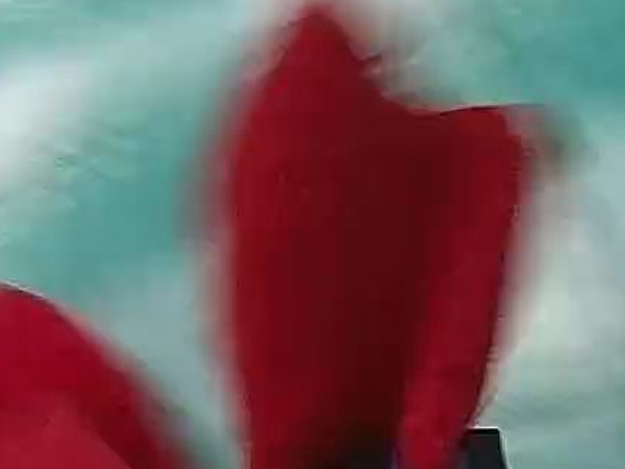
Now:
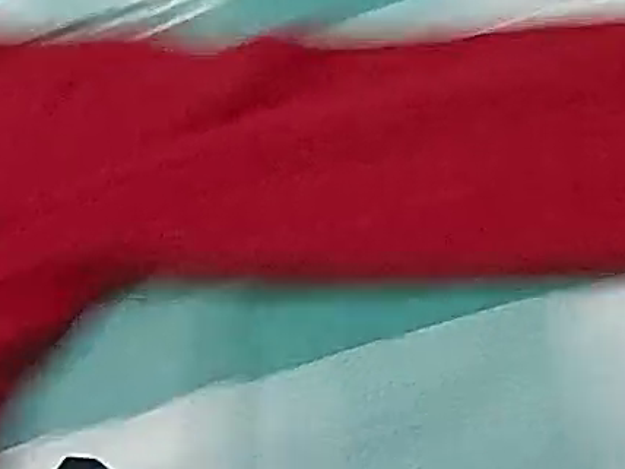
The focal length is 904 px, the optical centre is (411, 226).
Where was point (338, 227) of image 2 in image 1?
out of view
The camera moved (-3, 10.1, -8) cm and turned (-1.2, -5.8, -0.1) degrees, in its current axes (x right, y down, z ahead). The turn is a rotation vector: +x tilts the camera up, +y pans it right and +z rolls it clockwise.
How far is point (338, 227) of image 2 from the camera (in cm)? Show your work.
Match in image 1: out of view, so can't triangulate
Depth ≈ 27.9 cm
